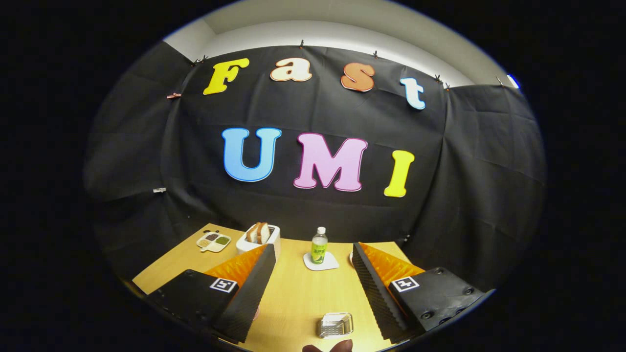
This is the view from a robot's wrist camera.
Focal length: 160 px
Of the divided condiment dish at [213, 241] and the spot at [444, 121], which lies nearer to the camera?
The divided condiment dish at [213, 241]
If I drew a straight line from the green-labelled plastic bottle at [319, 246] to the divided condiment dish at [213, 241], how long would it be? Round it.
55 centimetres
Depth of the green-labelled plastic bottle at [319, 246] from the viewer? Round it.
57 centimetres
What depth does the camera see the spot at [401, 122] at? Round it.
76 centimetres
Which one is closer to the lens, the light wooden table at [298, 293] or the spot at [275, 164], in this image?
The light wooden table at [298, 293]
